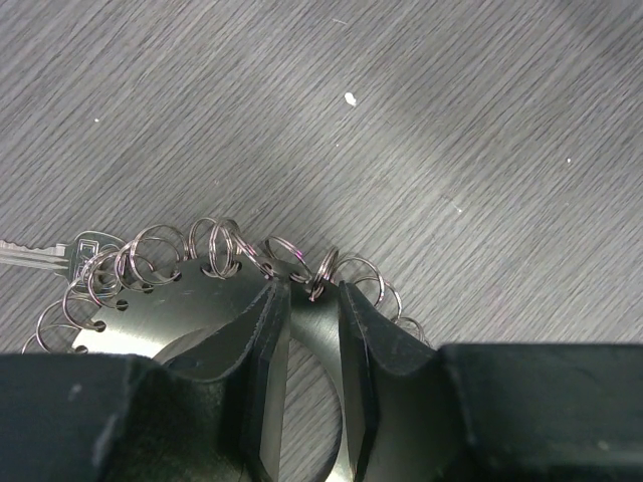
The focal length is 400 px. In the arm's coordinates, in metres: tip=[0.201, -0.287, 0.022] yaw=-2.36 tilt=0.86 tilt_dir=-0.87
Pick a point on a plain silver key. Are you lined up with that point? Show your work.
Plain silver key: at (65, 260)
Spot straight below the gripper: (312, 289)
Offset right in the picture ≈ -0.093 m
Offset up in the picture ≈ 0.012 m
Picture right, in the arm's axes = (cos(yaw), sin(yaw)) = (cos(-2.36), sin(-2.36)) = (-0.710, -0.704)
Picture up, in the arm's axes = (-sin(yaw), cos(yaw)) = (0.704, -0.710)
Move = offset right · picture right + offset up · picture up = -0.093 · (-0.710, -0.704) + 0.012 · (0.704, -0.710) = (0.074, 0.057) m
Goal = tip + move = (0.201, -0.287) + (0.074, 0.057) = (0.275, -0.230) m
Length of the move = √(0.074² + 0.057²) = 0.093 m
Lined up (within 0.02 m)? 0.093 ≥ 0.02, so no
